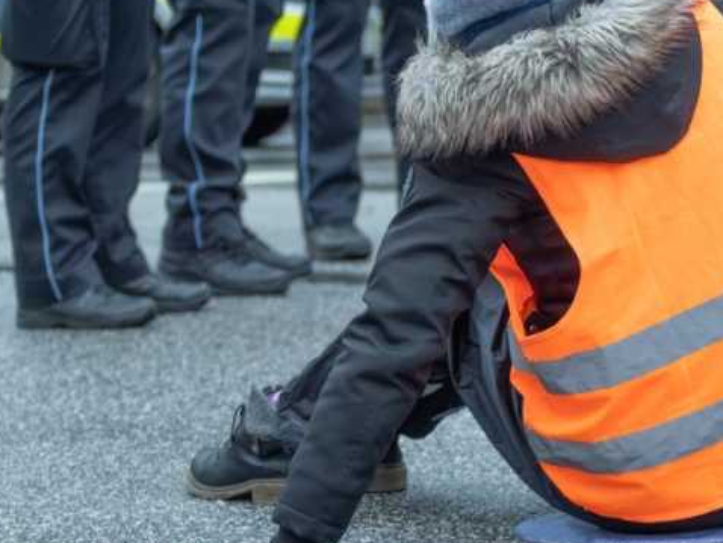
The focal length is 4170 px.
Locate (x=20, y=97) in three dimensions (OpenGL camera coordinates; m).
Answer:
(-0.75, 0.38, -9.19)

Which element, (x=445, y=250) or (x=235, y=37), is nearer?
(x=445, y=250)

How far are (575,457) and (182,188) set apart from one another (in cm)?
499

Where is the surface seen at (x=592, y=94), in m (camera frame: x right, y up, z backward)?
(0.28, 0.21, -5.04)

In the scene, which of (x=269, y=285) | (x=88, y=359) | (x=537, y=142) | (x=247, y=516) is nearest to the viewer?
(x=537, y=142)

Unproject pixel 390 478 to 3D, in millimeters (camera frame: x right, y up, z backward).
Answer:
(45, -316, -6353)

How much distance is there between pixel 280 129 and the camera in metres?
21.3

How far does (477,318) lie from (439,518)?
60 cm

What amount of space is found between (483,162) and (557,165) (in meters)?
0.09

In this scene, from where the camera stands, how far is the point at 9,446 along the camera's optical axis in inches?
278

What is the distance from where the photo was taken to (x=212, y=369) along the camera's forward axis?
332 inches

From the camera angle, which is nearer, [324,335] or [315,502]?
[315,502]

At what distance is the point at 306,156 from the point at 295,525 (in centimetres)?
622

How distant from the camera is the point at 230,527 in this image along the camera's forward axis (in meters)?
5.99

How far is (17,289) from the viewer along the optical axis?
9465 millimetres

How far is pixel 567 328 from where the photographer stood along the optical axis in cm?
520

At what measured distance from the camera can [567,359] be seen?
17.2 feet

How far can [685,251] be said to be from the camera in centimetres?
519

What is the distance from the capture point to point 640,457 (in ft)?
17.4

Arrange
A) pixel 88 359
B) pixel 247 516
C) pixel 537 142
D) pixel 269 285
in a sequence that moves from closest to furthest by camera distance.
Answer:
pixel 537 142 < pixel 247 516 < pixel 88 359 < pixel 269 285

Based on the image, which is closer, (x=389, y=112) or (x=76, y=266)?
(x=76, y=266)

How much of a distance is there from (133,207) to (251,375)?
6211mm

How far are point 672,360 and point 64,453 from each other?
1.98 metres
